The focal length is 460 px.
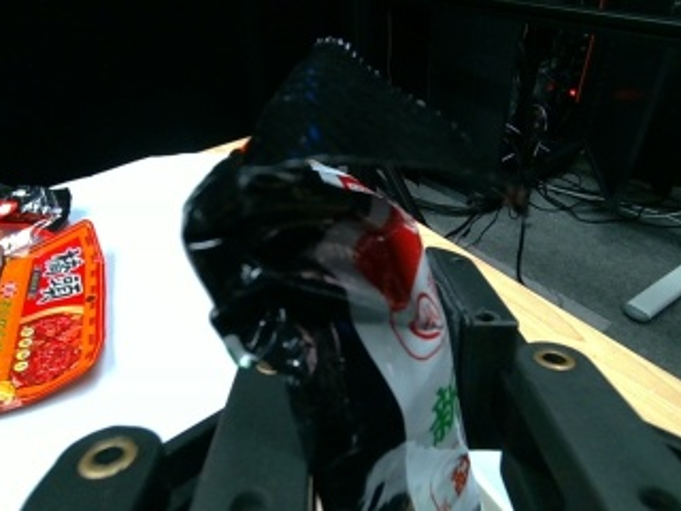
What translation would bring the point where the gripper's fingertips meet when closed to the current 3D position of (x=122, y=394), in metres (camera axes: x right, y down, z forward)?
(-0.158, 0.088, 0.203)

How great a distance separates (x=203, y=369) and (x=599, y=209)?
5.641ft

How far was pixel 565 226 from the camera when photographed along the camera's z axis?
1.593 m

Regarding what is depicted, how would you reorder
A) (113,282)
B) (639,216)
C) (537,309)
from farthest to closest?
(639,216), (113,282), (537,309)

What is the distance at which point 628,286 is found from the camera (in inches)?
52.77

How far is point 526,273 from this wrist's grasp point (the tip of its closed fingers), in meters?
1.412

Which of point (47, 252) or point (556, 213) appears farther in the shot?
point (556, 213)

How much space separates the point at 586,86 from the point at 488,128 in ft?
1.838

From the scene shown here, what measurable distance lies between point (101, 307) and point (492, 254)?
1.315 meters

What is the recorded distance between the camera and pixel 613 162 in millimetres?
1563

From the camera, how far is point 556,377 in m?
0.067

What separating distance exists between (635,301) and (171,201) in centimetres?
123.9

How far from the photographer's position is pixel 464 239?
1.556m

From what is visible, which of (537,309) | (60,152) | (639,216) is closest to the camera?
(537,309)

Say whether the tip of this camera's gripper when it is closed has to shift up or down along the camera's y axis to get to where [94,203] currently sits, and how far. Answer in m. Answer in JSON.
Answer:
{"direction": "up", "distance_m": 0.066}

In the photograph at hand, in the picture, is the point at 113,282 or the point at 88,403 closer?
the point at 88,403

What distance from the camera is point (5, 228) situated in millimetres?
461

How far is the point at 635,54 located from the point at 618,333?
2.874 feet

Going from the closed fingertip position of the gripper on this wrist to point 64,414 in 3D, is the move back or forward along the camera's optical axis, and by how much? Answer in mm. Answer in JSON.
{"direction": "forward", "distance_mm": 192}

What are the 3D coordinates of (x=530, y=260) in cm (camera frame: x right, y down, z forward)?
(60.4, 1.7, 145.6)

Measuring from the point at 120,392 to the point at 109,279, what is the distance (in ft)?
0.439

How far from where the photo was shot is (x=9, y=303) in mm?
373

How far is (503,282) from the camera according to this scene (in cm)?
40.6

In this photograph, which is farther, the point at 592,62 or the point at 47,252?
the point at 592,62

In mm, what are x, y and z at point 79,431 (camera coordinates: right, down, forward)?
(-165, 112, 294)

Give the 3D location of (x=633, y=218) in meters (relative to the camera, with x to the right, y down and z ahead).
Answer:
(1.024, -0.130, 1.596)

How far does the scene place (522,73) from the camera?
1539 mm
